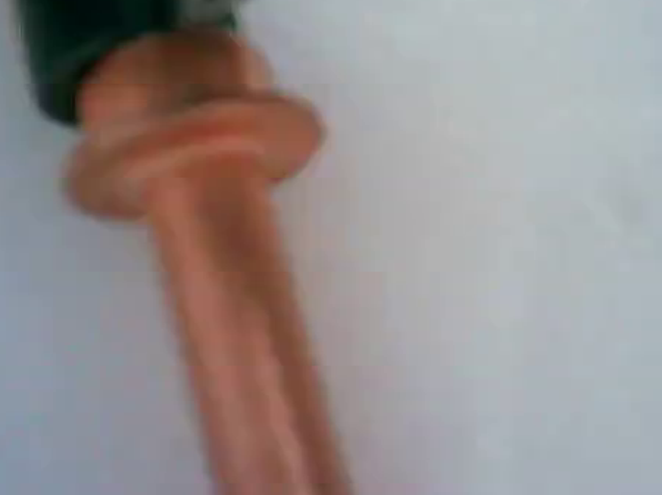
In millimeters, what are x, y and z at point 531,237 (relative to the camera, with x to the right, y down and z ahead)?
(51, -3, 163)

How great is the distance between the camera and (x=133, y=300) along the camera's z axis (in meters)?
0.148

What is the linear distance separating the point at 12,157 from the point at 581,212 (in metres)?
0.129

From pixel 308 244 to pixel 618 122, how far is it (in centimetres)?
8.3

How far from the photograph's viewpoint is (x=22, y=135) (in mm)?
135

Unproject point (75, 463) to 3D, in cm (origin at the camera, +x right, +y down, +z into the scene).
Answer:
(-5.6, 4.8, 15.6)

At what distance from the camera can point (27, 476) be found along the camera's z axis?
0.155m

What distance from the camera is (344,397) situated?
0.166 meters

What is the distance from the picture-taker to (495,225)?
0.528 ft

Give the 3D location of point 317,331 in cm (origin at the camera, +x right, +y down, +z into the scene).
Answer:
(-0.3, 2.0, 15.9)

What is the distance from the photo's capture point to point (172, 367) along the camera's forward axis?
154 mm

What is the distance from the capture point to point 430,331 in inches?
6.53

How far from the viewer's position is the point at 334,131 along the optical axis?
14.7 cm

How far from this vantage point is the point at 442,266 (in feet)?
0.529
